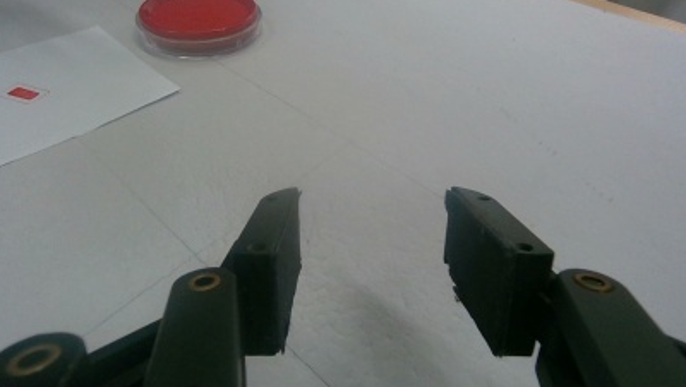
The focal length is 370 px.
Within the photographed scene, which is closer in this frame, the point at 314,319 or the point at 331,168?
the point at 314,319

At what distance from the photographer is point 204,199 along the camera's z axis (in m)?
0.158

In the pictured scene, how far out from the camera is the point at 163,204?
0.509ft

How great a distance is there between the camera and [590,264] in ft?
0.490

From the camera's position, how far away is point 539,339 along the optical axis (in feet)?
0.235

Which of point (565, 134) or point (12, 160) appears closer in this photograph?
point (12, 160)

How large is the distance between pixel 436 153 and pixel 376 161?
32mm

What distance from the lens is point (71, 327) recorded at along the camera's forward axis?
12.0 cm

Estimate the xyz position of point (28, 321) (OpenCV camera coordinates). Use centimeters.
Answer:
(-10.3, 4.2, 12.0)

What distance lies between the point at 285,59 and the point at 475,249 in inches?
7.69

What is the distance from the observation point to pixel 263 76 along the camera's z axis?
0.224 meters

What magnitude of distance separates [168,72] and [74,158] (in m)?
0.078

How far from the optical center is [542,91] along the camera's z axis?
233 mm

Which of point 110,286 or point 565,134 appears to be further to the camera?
point 565,134

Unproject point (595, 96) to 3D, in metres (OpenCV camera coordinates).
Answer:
(0.159, -0.061, 0.234)

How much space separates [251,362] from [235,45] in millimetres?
197

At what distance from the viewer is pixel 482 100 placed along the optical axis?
223 mm
